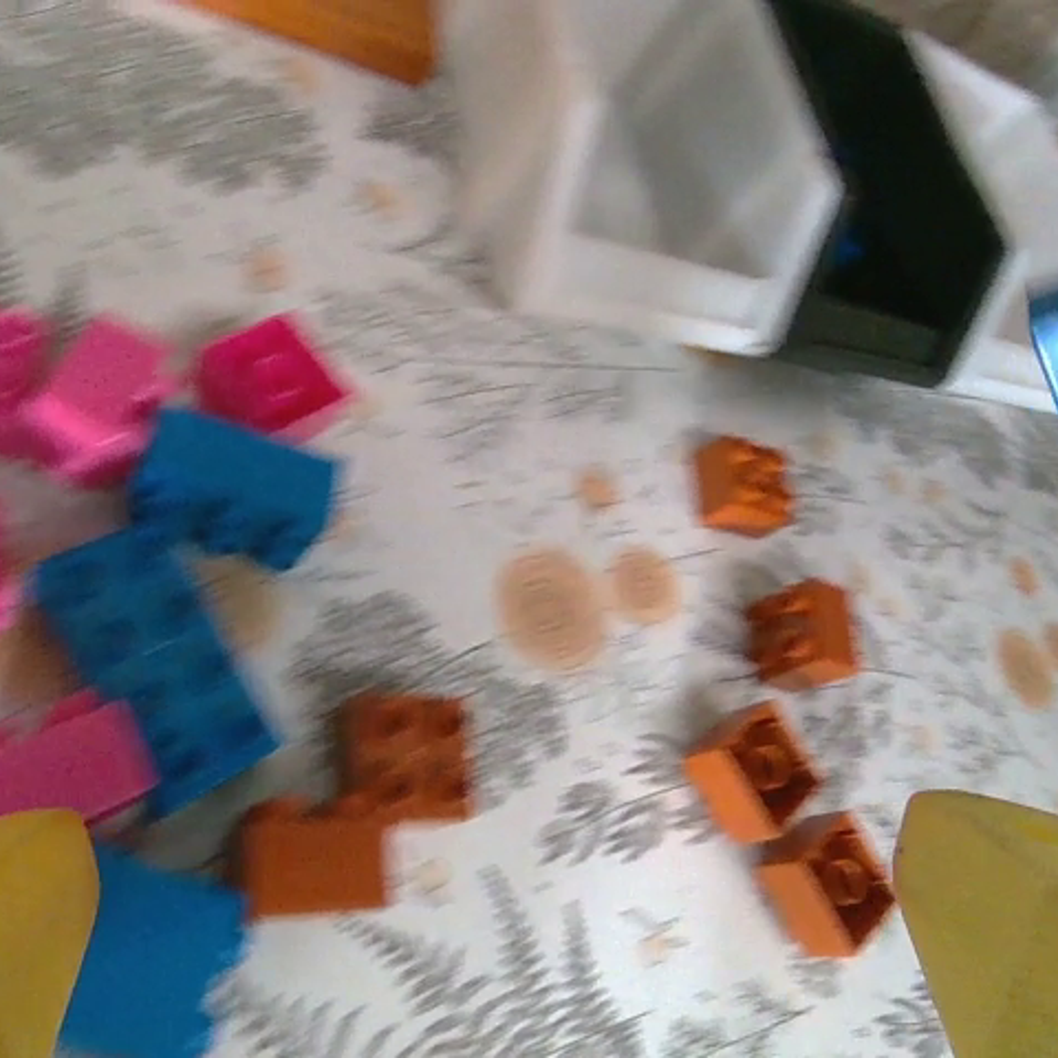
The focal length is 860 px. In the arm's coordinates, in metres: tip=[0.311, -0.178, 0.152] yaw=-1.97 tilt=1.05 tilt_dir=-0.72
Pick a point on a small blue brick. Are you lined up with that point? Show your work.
Small blue brick: pixel (168, 931)
Spot straight below the gripper: (248, 924)
Error right in the image ~ -0.015 m
Error up in the image ~ -0.002 m
Image right, in the arm's axes = (cos(yaw), sin(yaw)) = (cos(-1.97), sin(-1.97)) = (-0.389, -0.921)
Image up, in the arm's axes = (-sin(yaw), cos(yaw)) = (0.921, -0.389)
Move = error right * image right + error up * image up = -0.015 * (-0.389, -0.921) + (-0.002) * (0.921, -0.389) = (0.004, 0.015) m
New position = tip + move = (0.311, -0.178) + (0.004, 0.015) = (0.315, -0.163) m
Distance to move = sqrt(0.004**2 + 0.015**2) = 0.016 m
Lined up (within 0.02 m)? 0.016 < 0.02, so yes
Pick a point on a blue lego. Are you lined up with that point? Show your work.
Blue lego: pixel (217, 486)
Spot straight below the gripper: (248, 924)
Error right in the image ~ -0.022 m
Error up in the image ~ 0.095 m
Image right, in the arm's axes = (cos(yaw), sin(yaw)) = (cos(-1.97), sin(-1.97)) = (-0.389, -0.921)
Image up, in the arm's axes = (-sin(yaw), cos(yaw)) = (0.921, -0.389)
Move = error right * image right + error up * image up = -0.022 * (-0.389, -0.921) + 0.095 * (0.921, -0.389) = (0.096, -0.017) m
New position = tip + move = (0.311, -0.178) + (0.096, -0.017) = (0.407, -0.195) m
Distance to move = sqrt(0.096**2 + (-0.017)**2) = 0.097 m
Lined up (within 0.02 m)? 0.097 >= 0.02, so no
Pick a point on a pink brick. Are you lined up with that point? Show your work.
Pink brick: pixel (261, 375)
Spot straight below the gripper: (248, 924)
Error right in the image ~ -0.014 m
Error up in the image ~ 0.138 m
Image right, in the arm's axes = (cos(yaw), sin(yaw)) = (cos(-1.97), sin(-1.97)) = (-0.389, -0.921)
Image up, in the arm's axes = (-sin(yaw), cos(yaw)) = (0.921, -0.389)
Move = error right * image right + error up * image up = -0.014 * (-0.389, -0.921) + 0.138 * (0.921, -0.389) = (0.133, -0.041) m
New position = tip + move = (0.311, -0.178) + (0.133, -0.041) = (0.444, -0.219) m
Distance to move = sqrt(0.133**2 + (-0.041)**2) = 0.139 m
Lined up (within 0.02 m)? 0.139 >= 0.02, so no
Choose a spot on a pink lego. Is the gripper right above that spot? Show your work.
Pink lego: pixel (84, 761)
Spot straight below the gripper: (248, 924)
Error right in the image ~ -0.037 m
Error up in the image ~ 0.028 m
Image right, in the arm's axes = (cos(yaw), sin(yaw)) = (cos(-1.97), sin(-1.97)) = (-0.389, -0.921)
Image up, in the arm's axes = (-sin(yaw), cos(yaw)) = (0.921, -0.389)
Move = error right * image right + error up * image up = -0.037 * (-0.389, -0.921) + 0.028 * (0.921, -0.389) = (0.040, 0.023) m
New position = tip + move = (0.311, -0.178) + (0.040, 0.023) = (0.351, -0.155) m
Distance to move = sqrt(0.040**2 + 0.023**2) = 0.046 m
Lined up (within 0.02 m)? 0.046 >= 0.02, so no
